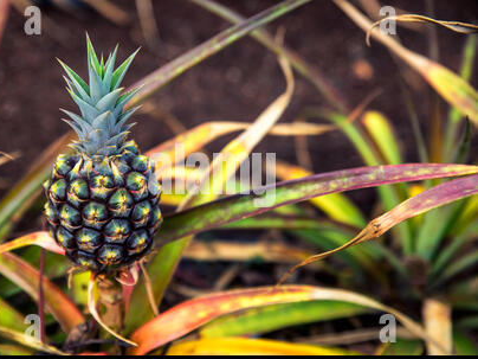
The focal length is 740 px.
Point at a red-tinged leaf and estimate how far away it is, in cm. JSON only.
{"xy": [240, 302], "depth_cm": 77.8}
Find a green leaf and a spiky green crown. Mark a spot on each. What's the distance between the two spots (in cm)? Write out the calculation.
Green leaf: pixel (279, 318), depth ≈ 88.3 cm
Spiky green crown: pixel (99, 104), depth ≈ 64.7 cm
Gap across the image ≈ 29.1 cm
Depth gap = 88.3 − 64.7 = 23.6 cm
Distance = √(gap across the image² + depth gap²) = √(29.1² + 23.6²) = 37.5 cm
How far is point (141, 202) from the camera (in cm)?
66.8
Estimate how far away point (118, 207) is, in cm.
65.2
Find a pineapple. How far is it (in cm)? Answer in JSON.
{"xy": [103, 175], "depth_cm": 65.0}
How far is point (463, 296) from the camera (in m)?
0.947
